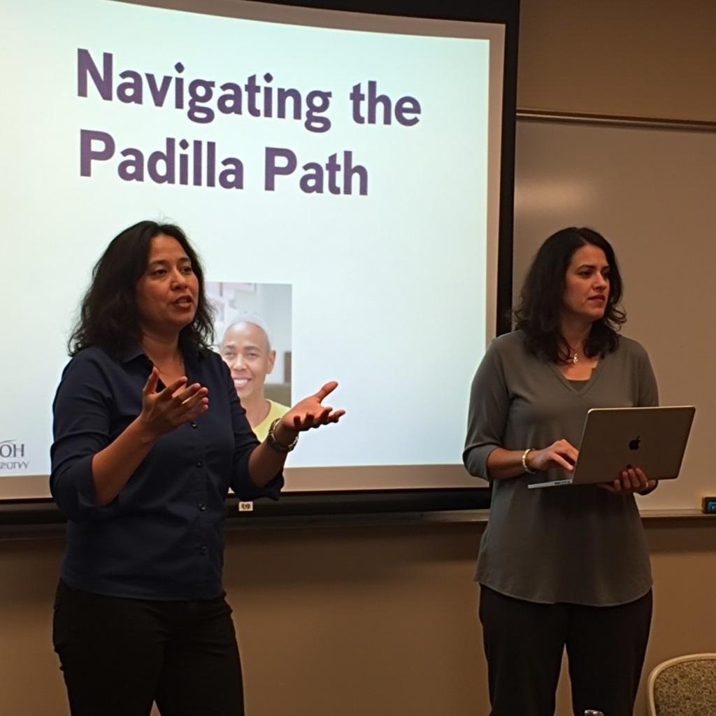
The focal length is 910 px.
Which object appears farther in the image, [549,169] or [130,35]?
[549,169]

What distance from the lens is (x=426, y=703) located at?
2732 mm

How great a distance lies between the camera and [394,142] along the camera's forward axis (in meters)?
2.55

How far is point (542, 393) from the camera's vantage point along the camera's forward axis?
210 centimetres

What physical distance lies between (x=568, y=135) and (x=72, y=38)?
1.45 meters

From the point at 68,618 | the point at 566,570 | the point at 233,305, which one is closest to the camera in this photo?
the point at 68,618

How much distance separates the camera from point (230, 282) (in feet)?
7.99

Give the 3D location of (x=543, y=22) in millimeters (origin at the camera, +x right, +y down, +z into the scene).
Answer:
(567, -1024, 2785)

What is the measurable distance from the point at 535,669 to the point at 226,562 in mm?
925

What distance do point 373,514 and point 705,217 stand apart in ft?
4.61

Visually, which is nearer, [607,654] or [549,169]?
[607,654]

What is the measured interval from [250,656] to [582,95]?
76.6 inches

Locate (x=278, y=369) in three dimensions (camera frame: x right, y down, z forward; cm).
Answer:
(-22, 3, 249)

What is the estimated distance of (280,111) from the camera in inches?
97.0

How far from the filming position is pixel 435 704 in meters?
2.74

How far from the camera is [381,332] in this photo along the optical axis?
8.38 ft

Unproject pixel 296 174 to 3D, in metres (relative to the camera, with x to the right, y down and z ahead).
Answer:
(-0.17, -0.50, 2.48)

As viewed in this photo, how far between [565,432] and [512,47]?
3.84ft

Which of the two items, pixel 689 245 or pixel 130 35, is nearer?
pixel 130 35

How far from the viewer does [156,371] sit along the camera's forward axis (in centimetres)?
147

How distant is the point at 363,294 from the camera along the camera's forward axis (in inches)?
100

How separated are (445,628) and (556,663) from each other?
26.8 inches

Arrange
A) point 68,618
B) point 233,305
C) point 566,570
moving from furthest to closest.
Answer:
1. point 233,305
2. point 566,570
3. point 68,618
